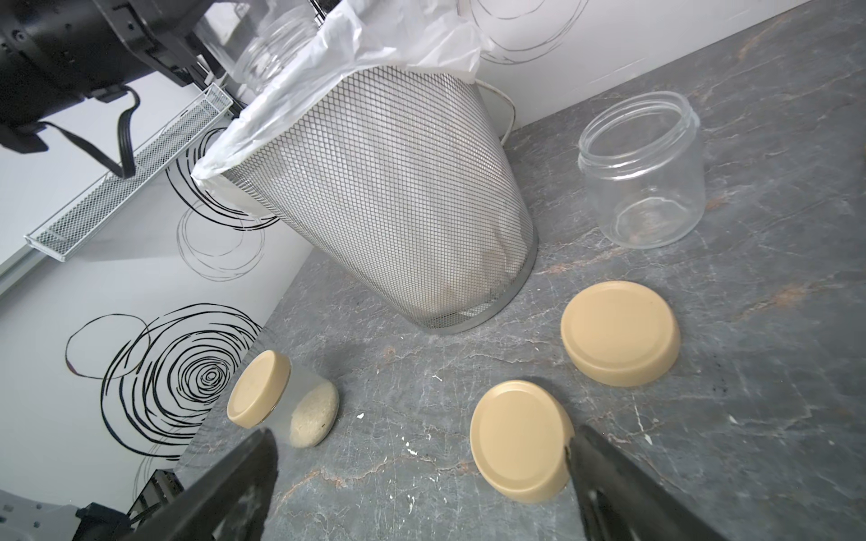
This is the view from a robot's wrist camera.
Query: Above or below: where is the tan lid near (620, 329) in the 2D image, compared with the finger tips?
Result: Above.
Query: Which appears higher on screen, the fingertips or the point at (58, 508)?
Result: The fingertips.
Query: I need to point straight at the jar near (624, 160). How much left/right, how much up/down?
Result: 15.1 centimetres right / 5.4 centimetres up.
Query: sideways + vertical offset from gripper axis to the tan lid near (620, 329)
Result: 15.7 centimetres right / 6.1 centimetres down.
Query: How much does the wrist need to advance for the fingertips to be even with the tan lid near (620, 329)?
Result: 13.6 centimetres.
